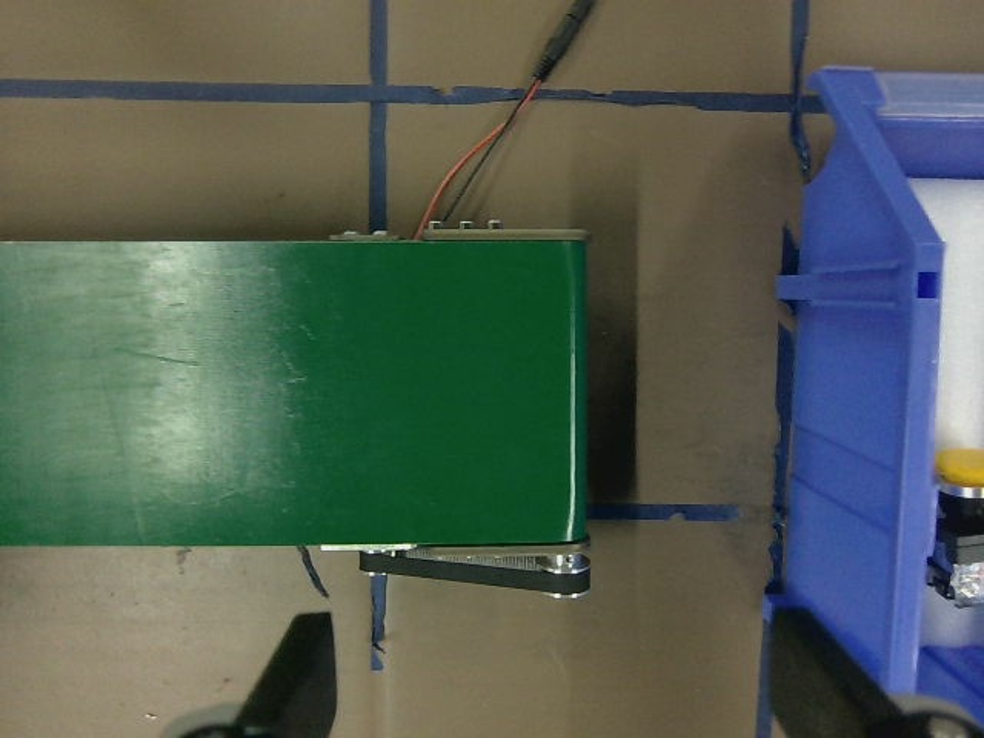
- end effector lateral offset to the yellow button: right by 24 centimeters
